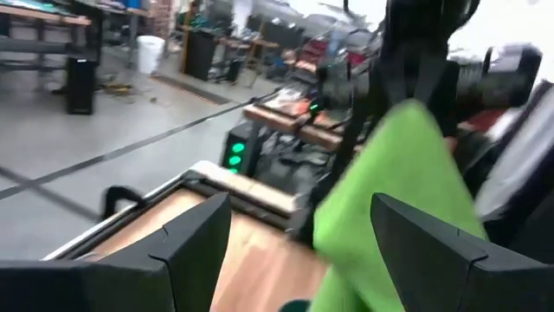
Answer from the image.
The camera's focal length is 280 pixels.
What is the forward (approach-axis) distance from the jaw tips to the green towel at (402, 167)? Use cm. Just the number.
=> 7.0
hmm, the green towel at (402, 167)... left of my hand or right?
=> right
